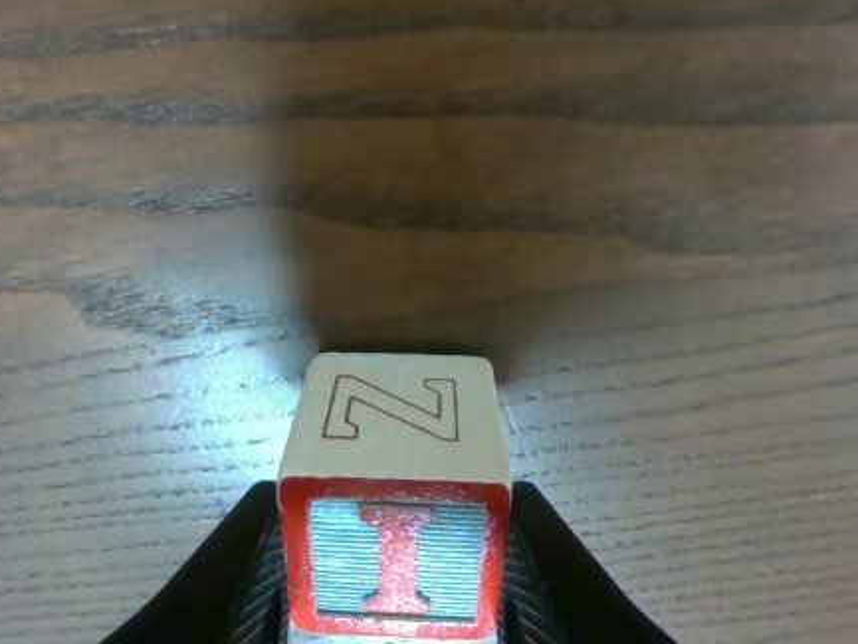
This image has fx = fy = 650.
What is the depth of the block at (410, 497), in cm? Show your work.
Real size ≈ 2.9 cm
Endpoints: (278, 497), (508, 497)
Size in the image = 508 - 278 = 230 px
Distance from the camera = focal length · real size / size in the image = 650 · 2.9 / 230 = 8.2 cm
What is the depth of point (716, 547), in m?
0.123
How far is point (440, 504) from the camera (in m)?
0.080
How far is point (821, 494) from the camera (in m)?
0.118
